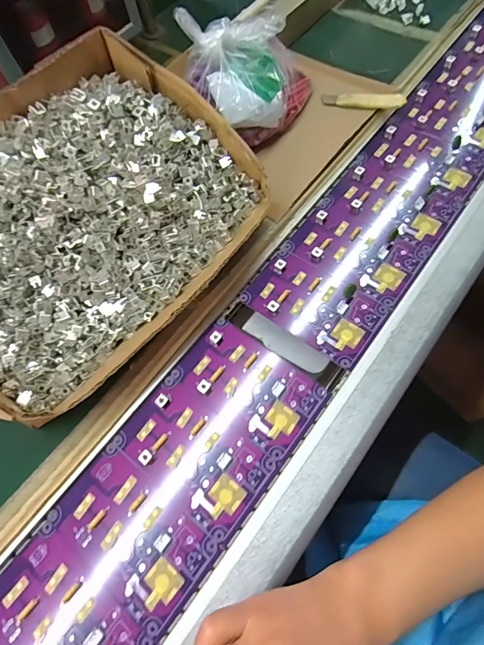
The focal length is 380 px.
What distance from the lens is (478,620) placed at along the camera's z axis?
273mm

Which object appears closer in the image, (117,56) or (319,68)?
(117,56)

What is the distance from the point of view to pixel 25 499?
1.117 feet

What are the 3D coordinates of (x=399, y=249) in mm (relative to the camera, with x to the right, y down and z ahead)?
(178, -82, 429)

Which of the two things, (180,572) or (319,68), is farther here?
(319,68)

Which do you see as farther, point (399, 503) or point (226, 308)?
point (399, 503)

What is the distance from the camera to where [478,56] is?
568mm

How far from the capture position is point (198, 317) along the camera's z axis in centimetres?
40.7

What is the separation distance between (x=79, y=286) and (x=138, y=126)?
0.608ft

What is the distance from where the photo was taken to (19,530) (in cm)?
33.6

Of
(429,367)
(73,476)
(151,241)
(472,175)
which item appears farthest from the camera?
(429,367)

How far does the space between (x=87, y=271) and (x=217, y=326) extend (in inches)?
5.62

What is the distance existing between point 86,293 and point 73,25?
190.2 centimetres

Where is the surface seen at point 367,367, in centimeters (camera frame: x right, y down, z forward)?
(12.1, 4.4, 36.4)

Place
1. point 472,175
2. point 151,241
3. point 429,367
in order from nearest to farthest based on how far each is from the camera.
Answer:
point 151,241, point 472,175, point 429,367

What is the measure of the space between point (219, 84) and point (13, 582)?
54.2cm

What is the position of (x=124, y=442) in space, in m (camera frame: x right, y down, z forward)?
(-0.114, 0.116, 0.367)

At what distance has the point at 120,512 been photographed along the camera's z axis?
342 mm

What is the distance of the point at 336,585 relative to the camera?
267 mm

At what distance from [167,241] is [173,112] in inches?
6.11

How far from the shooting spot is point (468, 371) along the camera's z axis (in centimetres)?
100.4

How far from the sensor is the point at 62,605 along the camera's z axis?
317 millimetres

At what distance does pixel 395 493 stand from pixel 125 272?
43.1 cm
